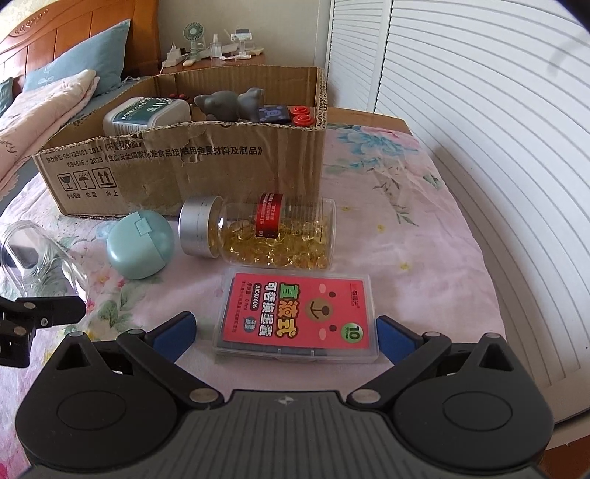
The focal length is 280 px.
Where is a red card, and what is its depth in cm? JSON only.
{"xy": [271, 310], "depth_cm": 14.8}
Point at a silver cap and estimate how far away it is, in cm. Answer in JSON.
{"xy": [195, 213], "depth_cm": 15.5}
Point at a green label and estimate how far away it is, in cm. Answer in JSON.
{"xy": [138, 114], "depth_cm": 22.1}
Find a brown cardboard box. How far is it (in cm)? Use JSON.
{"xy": [95, 175], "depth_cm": 17.2}
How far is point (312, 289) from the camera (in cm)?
15.7
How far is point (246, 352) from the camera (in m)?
0.134
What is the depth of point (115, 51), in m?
0.772
